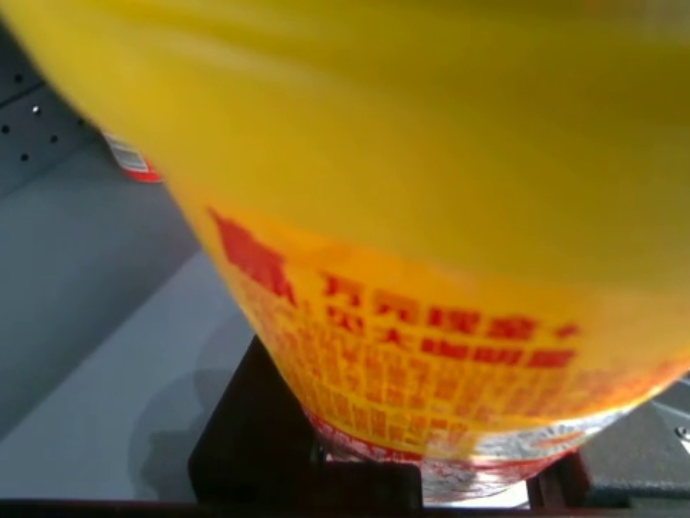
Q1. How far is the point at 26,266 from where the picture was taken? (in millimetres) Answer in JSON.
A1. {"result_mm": 321}

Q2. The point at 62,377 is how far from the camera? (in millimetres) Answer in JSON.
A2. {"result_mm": 275}

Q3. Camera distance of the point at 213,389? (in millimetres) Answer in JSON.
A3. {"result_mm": 269}

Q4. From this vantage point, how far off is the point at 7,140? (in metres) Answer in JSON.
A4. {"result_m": 0.349}

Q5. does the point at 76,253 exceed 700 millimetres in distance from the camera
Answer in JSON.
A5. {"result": false}

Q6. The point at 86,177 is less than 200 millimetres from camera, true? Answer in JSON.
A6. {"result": false}

